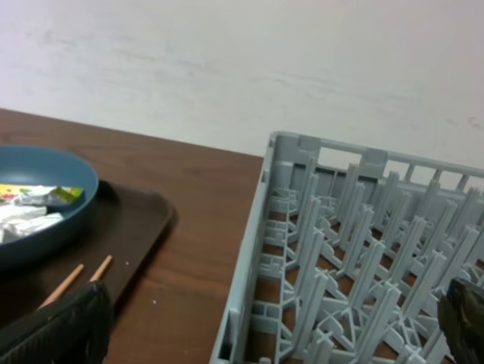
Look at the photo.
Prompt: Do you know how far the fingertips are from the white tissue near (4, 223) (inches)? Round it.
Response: about 13 inches

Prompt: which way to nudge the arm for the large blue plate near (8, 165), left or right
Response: left

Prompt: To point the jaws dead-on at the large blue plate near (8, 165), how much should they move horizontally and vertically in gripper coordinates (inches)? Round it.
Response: 12 inches left, 3 inches down

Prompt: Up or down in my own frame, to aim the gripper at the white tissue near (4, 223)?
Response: down

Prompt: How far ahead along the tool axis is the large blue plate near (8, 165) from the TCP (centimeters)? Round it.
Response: about 30 centimeters

